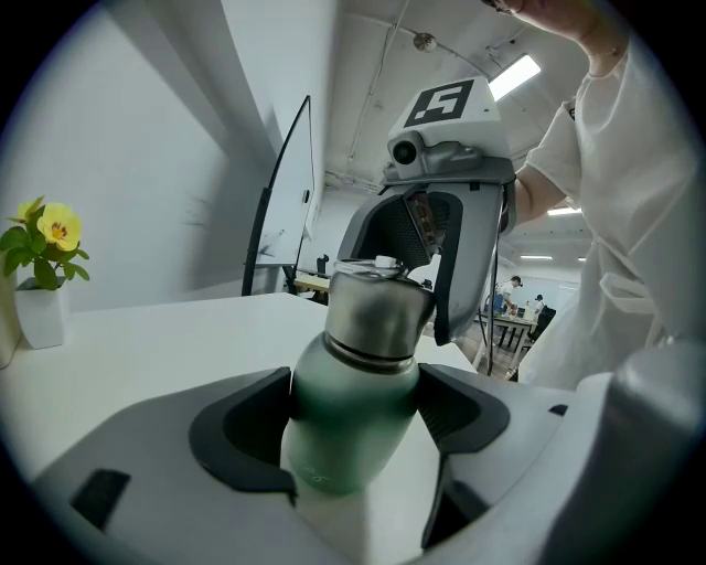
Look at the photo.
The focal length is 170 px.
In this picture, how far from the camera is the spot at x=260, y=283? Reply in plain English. The depth at the spot at x=260, y=283 is 177.3 centimetres.
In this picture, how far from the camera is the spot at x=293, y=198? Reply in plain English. The depth at the spot at x=293, y=198 is 105.5 centimetres.
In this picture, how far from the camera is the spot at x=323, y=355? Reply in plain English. The depth at the spot at x=323, y=355 is 8.3 centimetres.
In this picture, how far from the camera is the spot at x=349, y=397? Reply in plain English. The depth at the spot at x=349, y=397 is 7.3 centimetres.
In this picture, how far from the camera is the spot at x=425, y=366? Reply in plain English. The depth at the spot at x=425, y=366 is 9.6 centimetres.
